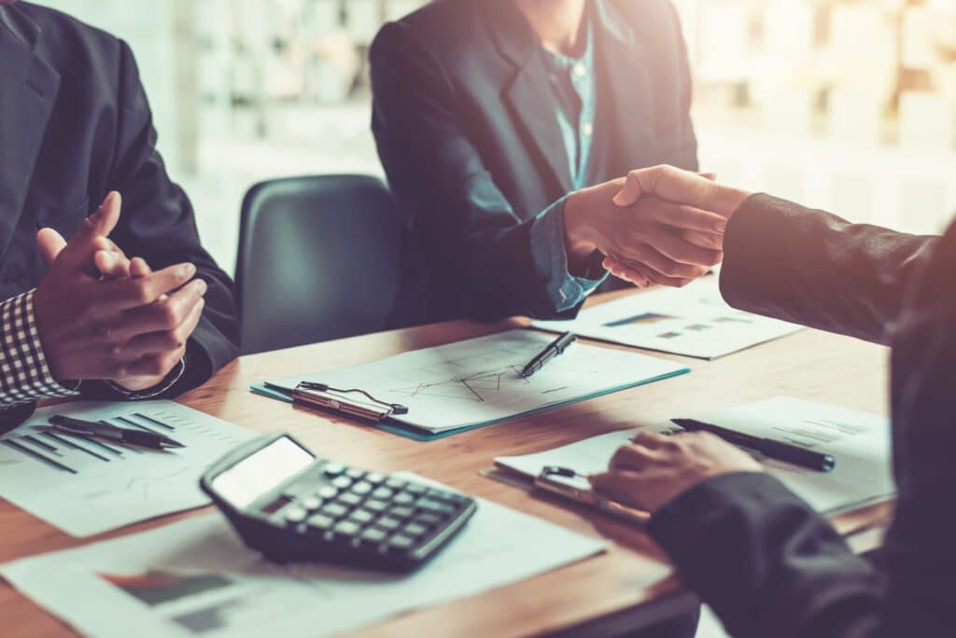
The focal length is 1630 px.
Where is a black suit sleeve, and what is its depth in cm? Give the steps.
Position in the image: (166, 232)
Edges: (120, 43), (209, 375)
Span in the image = √((209 - 120)² + (375 - 43)²) = 344 px
True span ≈ 29.0 cm
Depth = focal length · true span / span in the image = 1630 · 29.0 / 344 = 137.4 cm
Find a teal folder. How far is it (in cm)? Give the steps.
Position in the image: (448, 433)
Edges: (253, 391), (685, 371)
Span in the image = √((685 - 253)² + (391 - 371)²) = 432 px
True span ≈ 29.7 cm
Depth = focal length · true span / span in the image = 1630 · 29.7 / 432 = 112.1 cm
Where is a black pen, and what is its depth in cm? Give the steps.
Position in the image: (765, 445)
Edges: (673, 421), (834, 466)
Span in the image = √((834 - 673)² + (466 - 421)²) = 167 px
True span ≈ 10.6 cm
Depth = focal length · true span / span in the image = 1630 · 10.6 / 167 = 103.5 cm
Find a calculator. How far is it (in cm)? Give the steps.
Position in the image: (330, 508)
Edges: (200, 481), (456, 533)
Span in the image = √((456 - 200)² + (533 - 481)²) = 261 px
True span ≈ 14.7 cm
Depth = focal length · true span / span in the image = 1630 · 14.7 / 261 = 91.8 cm
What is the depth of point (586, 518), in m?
0.952
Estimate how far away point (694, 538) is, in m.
0.880
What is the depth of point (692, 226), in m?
1.310
